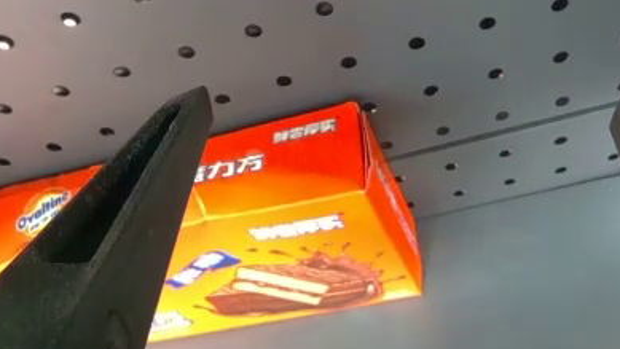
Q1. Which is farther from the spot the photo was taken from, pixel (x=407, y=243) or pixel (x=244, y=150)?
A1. pixel (x=407, y=243)

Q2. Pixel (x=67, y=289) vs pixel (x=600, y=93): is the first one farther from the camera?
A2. No

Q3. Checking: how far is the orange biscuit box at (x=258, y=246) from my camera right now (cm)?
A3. 20.3

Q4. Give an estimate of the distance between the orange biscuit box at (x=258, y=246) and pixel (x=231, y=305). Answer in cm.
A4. 6.0

